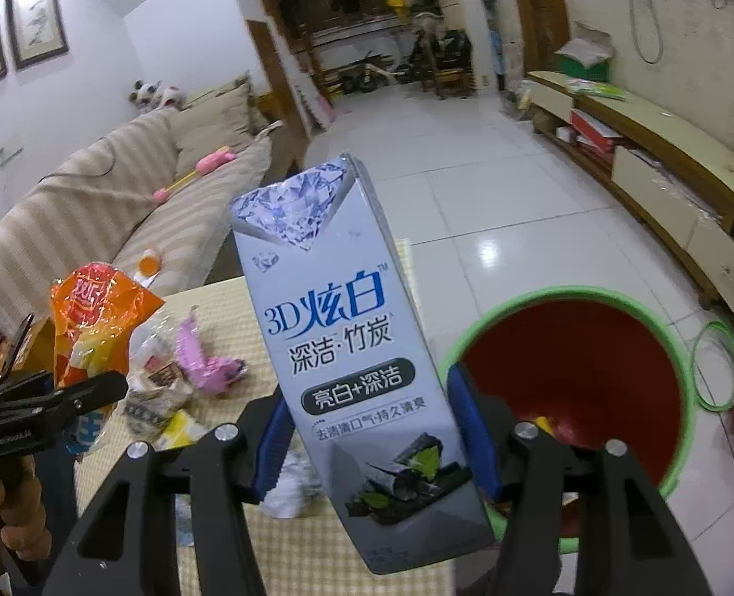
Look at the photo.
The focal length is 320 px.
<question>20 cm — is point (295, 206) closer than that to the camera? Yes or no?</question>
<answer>yes</answer>
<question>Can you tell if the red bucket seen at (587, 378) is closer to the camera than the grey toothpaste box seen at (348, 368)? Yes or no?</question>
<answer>no</answer>
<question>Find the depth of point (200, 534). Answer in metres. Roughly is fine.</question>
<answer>Looks like 0.04 m.</answer>
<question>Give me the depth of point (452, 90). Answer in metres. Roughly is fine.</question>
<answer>About 2.51 m from the camera.</answer>
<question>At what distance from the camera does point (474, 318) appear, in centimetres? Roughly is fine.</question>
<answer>It's 86 cm away.</answer>
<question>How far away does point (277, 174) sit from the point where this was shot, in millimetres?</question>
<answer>I'd say 1515 mm.</answer>
